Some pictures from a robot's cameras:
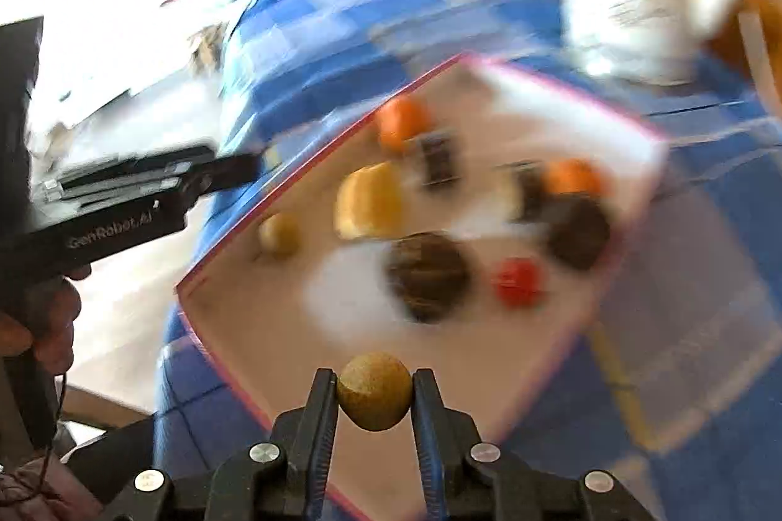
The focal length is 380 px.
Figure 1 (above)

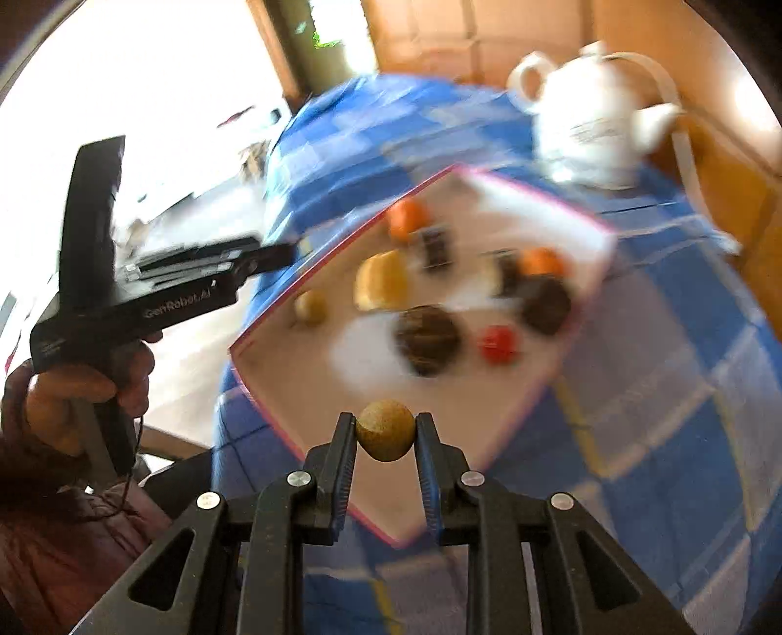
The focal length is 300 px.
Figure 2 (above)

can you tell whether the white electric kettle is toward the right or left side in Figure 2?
right
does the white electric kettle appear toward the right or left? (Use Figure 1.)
right
